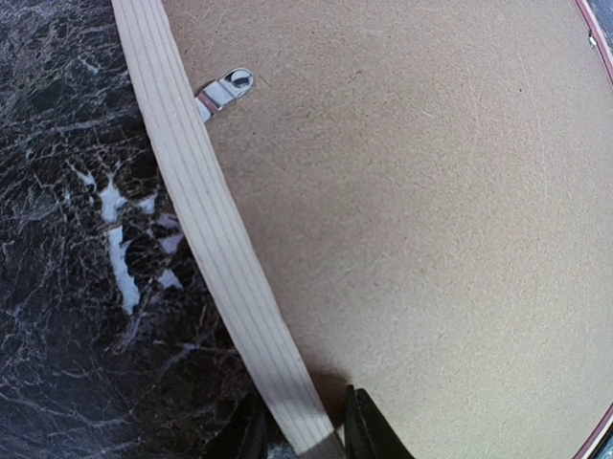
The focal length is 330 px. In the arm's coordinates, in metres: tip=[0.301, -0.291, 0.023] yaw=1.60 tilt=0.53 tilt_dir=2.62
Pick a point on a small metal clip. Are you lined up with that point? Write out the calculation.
Small metal clip: pixel (220, 93)
Where the gripper would land: (304, 401)
Error right in the picture: about -0.024 m
Error up in the picture: about 0.099 m
Picture right, in the arm's axes = (cos(yaw), sin(yaw)) = (cos(1.60), sin(1.60)) = (-0.029, 1.000)
Picture up, in the arm's axes = (-sin(yaw), cos(yaw)) = (-1.000, -0.029)
Move = error right * picture right + error up * picture up = -0.024 * (-0.029, 1.000) + 0.099 * (-1.000, -0.029) = (-0.098, -0.027) m
Target = tip + move = (0.301, -0.291) + (-0.098, -0.027) = (0.203, -0.318) m
Distance to move = sqrt((-0.098)^2 + (-0.027)^2) = 0.102 m
Lined up (within 0.02 m)? 0.102 >= 0.02, so no
